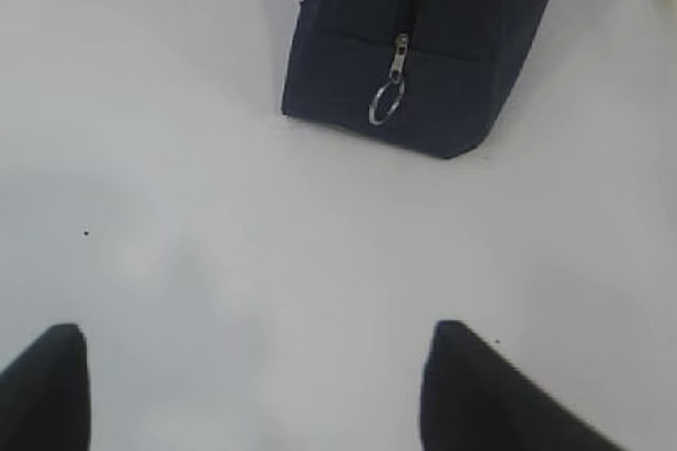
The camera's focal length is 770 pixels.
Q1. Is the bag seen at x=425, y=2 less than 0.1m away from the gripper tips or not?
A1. Nope.

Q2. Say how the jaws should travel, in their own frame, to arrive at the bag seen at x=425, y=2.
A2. 0.076m to the right / 0.024m up / 0.244m forward.

